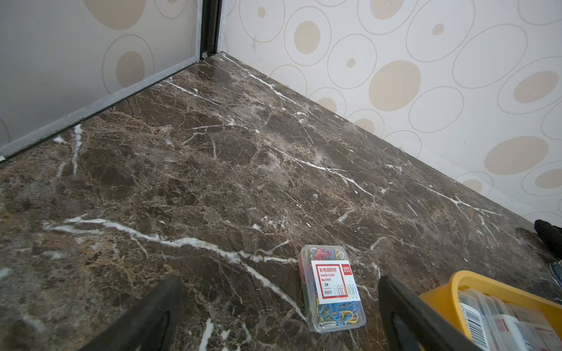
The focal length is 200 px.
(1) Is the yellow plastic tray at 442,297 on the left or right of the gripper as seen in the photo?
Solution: right
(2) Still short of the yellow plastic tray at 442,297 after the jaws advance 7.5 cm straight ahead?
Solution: nope
